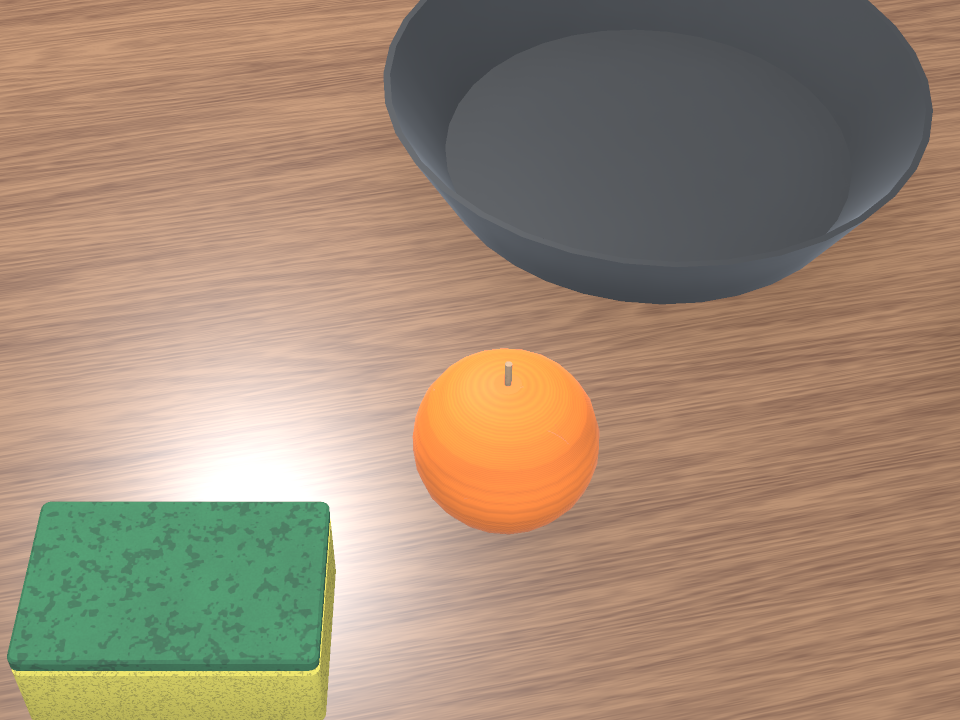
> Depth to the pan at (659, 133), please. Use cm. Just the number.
71.2
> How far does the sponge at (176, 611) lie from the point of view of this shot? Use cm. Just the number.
49.1
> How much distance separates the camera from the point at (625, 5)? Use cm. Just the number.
76.3
